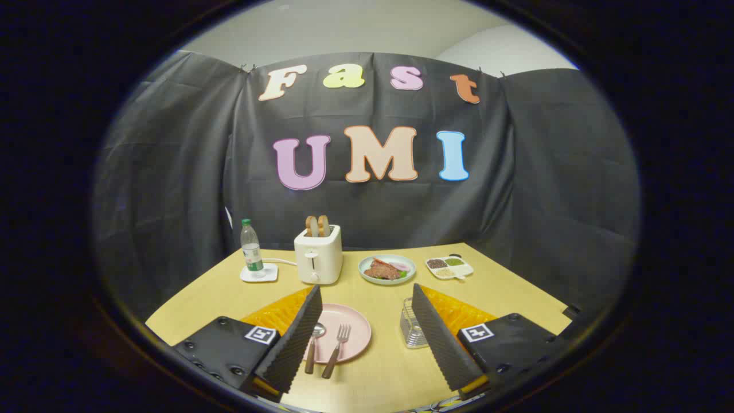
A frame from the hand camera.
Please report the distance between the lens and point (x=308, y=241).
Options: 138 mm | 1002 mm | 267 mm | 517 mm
517 mm
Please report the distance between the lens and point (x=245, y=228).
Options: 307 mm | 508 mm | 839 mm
508 mm
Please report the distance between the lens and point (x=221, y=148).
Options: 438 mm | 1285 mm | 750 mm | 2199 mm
750 mm
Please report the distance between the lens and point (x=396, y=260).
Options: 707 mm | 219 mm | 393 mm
707 mm
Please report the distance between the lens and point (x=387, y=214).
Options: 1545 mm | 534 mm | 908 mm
908 mm
